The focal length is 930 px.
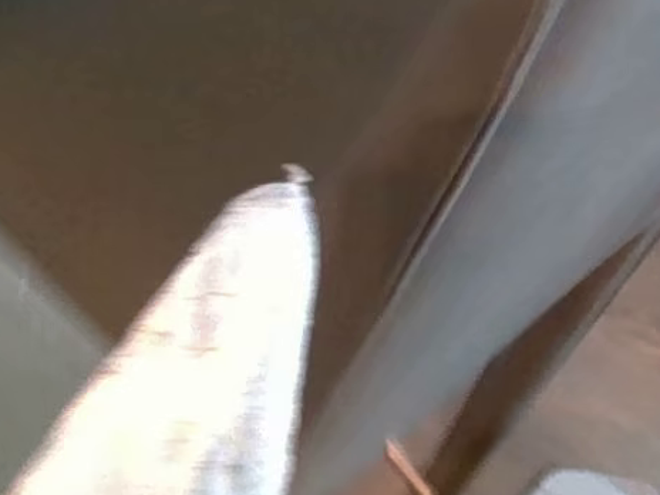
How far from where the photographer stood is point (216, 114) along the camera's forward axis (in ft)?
1.397

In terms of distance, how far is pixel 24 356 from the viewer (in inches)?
37.66

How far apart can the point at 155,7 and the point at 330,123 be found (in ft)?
0.313

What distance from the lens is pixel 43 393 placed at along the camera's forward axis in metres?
0.937

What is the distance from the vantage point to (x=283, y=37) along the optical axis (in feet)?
1.543

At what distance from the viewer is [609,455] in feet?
3.620

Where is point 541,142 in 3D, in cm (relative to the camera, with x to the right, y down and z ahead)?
(4.8, -2.4, 20.6)

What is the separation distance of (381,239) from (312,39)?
283mm

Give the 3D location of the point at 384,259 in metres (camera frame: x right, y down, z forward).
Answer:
(0.013, 0.003, 0.216)

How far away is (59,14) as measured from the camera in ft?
1.390

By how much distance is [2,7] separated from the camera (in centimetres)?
41.5

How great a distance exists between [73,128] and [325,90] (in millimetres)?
122

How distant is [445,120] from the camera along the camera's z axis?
19.0 cm

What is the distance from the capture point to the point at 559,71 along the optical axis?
0.179 m

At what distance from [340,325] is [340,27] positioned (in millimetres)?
287

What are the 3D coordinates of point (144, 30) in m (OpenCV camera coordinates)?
(-0.081, -0.098, 0.439)

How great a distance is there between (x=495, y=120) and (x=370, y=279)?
0.057 metres
